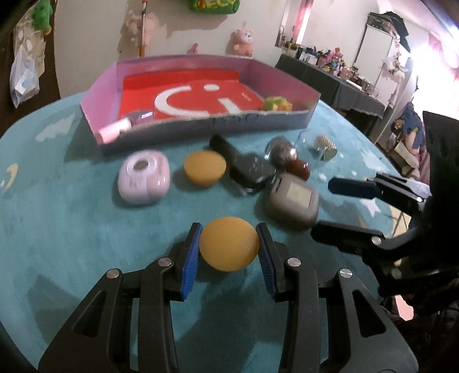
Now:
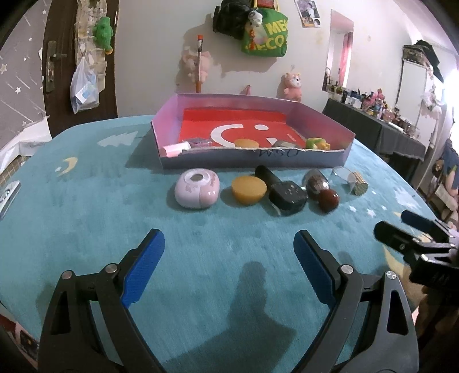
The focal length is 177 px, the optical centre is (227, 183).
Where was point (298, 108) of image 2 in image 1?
[253, 65]
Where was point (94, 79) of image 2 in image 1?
[33, 65]
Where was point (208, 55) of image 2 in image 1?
[153, 17]
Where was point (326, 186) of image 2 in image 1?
[294, 155]
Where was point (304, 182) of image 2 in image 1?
[268, 151]
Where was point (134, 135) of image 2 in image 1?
[71, 119]
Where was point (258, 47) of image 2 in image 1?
[207, 5]
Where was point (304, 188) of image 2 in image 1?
[268, 157]
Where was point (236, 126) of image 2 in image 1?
[183, 88]
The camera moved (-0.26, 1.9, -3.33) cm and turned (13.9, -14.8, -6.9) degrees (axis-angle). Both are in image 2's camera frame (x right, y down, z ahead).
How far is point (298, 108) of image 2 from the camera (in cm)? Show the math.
Same point in image 1: (253, 65)
Lens distortion: too large to triangulate
Depth: about 40.7 cm
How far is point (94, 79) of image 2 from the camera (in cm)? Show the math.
Same point in image 1: (33, 65)
Lens distortion: too large to triangulate
Depth: about 61.2 cm
